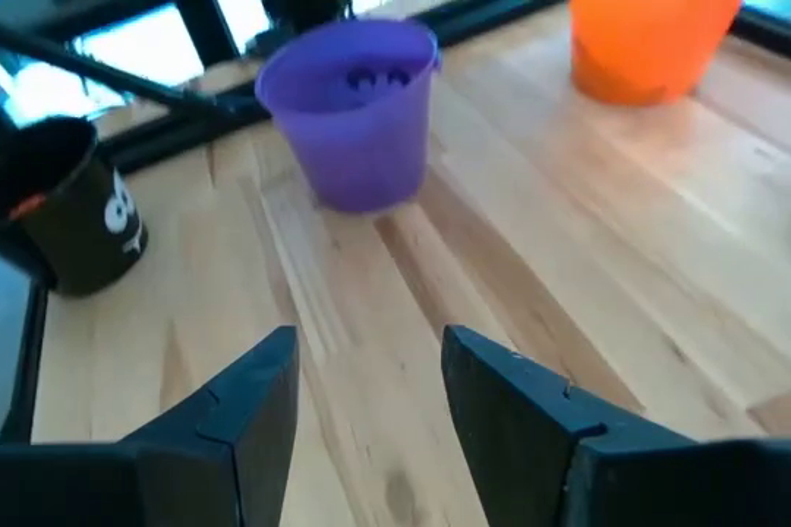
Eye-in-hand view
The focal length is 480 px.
tool-frame move to the purple cup near (344, 82): 0.0 cm to the left; 5.9 cm up; 39.9 cm forward
